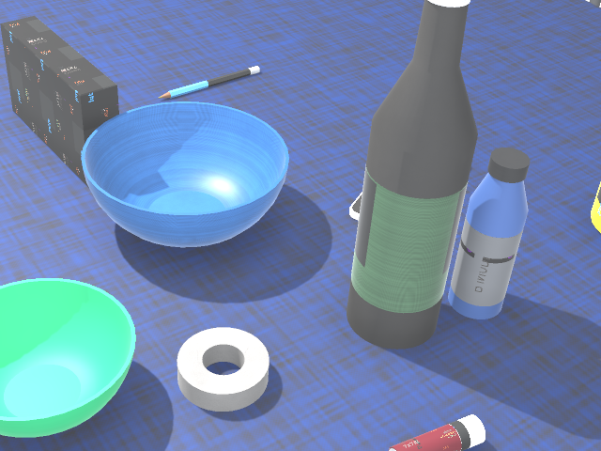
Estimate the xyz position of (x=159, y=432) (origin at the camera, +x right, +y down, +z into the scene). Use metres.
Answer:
(-0.101, 0.148, 0.647)

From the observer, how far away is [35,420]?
58.3 centimetres

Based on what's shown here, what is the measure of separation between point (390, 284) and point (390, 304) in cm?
2.1

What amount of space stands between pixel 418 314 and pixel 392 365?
4.6cm

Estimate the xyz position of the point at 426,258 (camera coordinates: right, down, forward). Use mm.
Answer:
(94, 25, 674)

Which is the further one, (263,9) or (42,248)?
(263,9)

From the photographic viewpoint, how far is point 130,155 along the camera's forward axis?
34.11 inches

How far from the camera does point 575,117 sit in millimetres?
1048

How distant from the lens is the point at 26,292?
0.688 m

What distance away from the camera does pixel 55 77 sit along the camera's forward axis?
84.5 centimetres

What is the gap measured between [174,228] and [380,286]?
179 mm

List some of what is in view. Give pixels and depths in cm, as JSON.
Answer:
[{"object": "pencil", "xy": [211, 82], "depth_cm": 104.4}, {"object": "battery", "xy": [447, 437], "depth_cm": 63.6}]

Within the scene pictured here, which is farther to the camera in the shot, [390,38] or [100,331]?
[390,38]

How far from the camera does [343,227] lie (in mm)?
853

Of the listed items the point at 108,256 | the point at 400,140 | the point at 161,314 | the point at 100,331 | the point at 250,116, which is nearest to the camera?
the point at 400,140

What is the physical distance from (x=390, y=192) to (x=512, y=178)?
0.350 feet

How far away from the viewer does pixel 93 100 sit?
825 millimetres

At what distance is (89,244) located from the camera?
2.652 ft
